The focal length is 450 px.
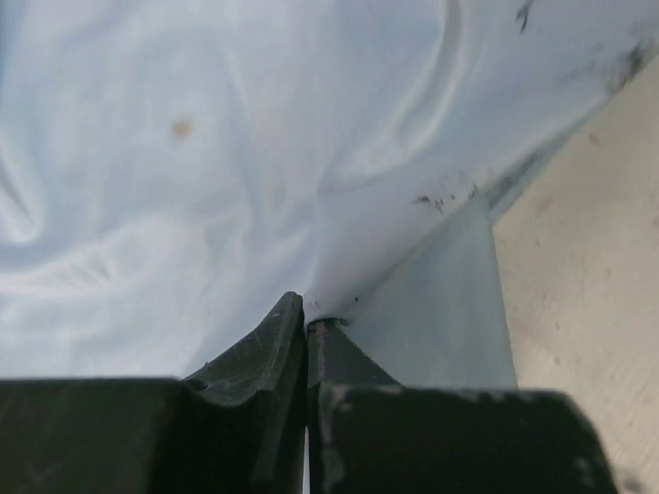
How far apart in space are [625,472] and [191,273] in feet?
0.812

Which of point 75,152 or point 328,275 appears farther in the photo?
point 75,152

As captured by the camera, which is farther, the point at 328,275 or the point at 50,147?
the point at 50,147

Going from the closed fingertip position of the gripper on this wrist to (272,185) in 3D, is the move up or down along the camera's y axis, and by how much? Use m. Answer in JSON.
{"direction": "up", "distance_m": 0.052}

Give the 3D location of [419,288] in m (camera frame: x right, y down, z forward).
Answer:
(0.045, 0.021, 0.222)

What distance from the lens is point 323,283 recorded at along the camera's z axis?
0.706 feet

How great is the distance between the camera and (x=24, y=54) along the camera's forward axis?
10.54 inches

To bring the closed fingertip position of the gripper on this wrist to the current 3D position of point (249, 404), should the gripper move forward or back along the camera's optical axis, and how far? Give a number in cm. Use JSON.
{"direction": "back", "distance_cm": 9.2}

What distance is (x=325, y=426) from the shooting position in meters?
0.032

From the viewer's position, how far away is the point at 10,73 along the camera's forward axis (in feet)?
0.881

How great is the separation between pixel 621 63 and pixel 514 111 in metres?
0.060

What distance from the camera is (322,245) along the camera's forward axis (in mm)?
224

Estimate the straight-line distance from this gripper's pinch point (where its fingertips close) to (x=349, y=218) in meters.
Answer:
0.083

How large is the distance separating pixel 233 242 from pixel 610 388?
208 millimetres

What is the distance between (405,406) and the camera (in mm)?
32

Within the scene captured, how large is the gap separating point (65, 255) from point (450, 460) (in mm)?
274

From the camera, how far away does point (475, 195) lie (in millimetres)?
221

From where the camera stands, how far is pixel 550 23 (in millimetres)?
227

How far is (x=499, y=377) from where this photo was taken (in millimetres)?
225

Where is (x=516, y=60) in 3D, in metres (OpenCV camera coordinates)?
(0.095, -0.095, 0.227)

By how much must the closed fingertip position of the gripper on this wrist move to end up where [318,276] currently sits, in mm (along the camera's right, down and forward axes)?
(2, -4, 70)

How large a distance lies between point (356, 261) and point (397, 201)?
0.037 m

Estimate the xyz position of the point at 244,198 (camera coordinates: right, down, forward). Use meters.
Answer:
(-0.047, -0.027, 0.245)

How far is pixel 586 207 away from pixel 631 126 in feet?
0.152
